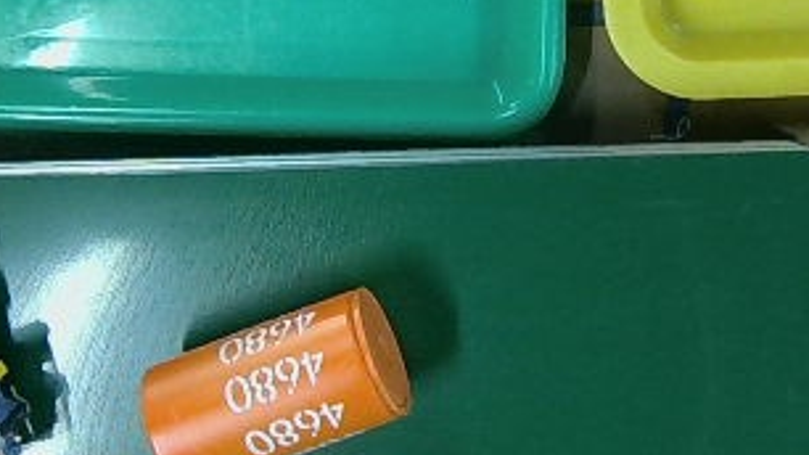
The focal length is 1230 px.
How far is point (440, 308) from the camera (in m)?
0.433
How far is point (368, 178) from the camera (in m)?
0.426
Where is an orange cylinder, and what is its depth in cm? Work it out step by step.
Pixel: (294, 384)
Opposite edges: (149, 437), (397, 346)
Span in the image = sqrt((397 - 149)**2 + (437 - 346)**2) = 264 px
True span ~ 8.8 cm
Depth = focal length * true span / span in the image = 1230 * 8.8 / 264 = 41.0 cm
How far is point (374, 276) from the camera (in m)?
0.432
